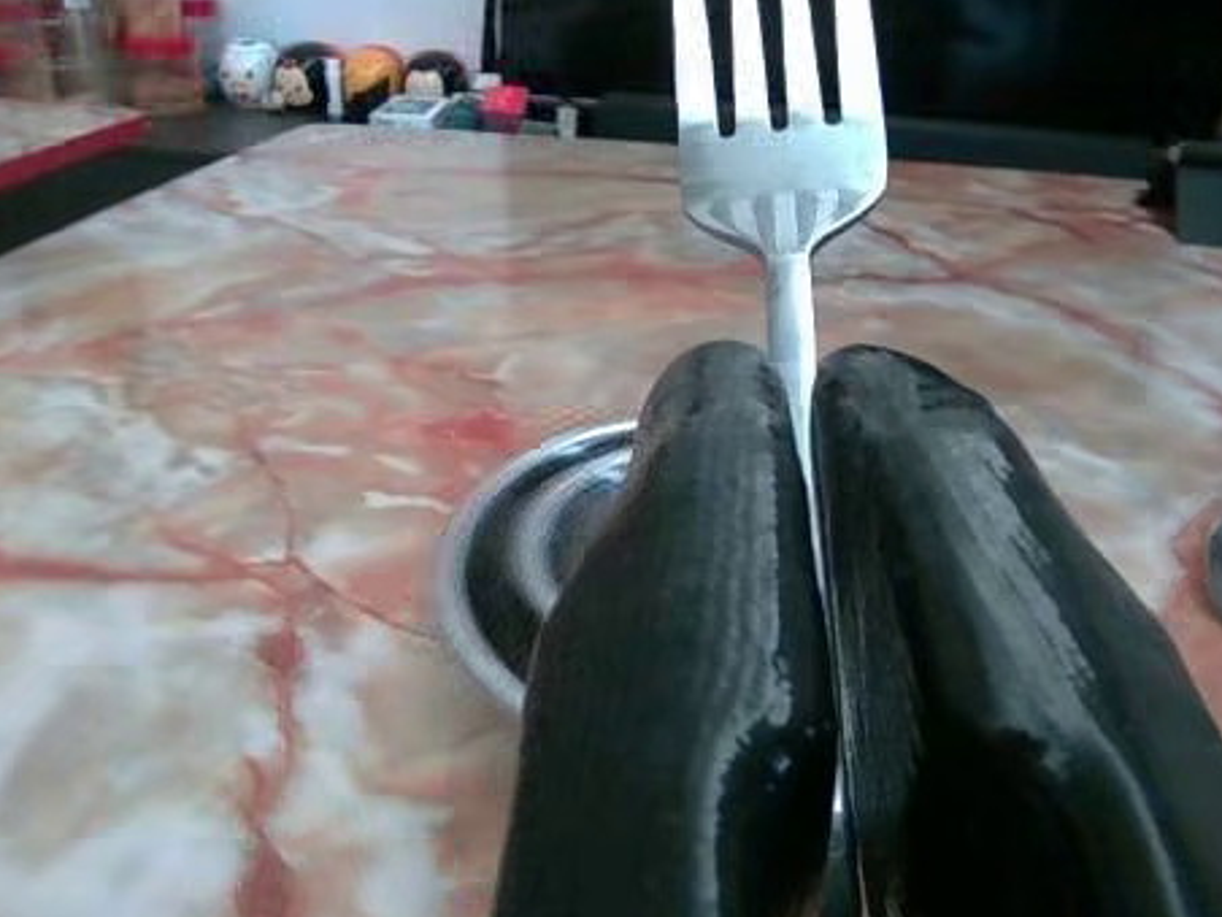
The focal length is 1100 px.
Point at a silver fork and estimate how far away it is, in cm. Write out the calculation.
Location: (769, 190)
Edge pixels: (683, 171), (885, 154)
Size in the image = sqrt((885 - 683)^2 + (171 - 154)^2) = 203 px
Physical size: about 2.2 cm
Depth = focal length * physical size / size in the image = 1100 * 2.2 / 203 = 11.9 cm
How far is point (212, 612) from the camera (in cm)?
33.6
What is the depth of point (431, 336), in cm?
55.0
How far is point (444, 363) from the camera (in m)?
0.518
